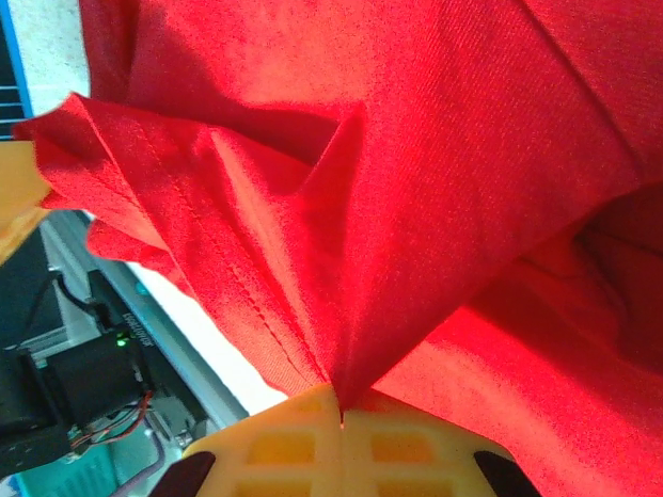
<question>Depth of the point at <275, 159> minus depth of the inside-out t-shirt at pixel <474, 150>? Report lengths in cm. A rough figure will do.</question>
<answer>4</answer>
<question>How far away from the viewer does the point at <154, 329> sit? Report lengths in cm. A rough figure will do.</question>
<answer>33</answer>
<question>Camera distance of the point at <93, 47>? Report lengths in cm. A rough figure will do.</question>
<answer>20</answer>
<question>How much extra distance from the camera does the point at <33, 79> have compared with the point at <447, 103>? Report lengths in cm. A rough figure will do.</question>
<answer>29</answer>
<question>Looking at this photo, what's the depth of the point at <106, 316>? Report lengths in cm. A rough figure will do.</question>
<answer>39</answer>
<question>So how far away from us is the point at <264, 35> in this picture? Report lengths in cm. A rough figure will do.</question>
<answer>12</answer>
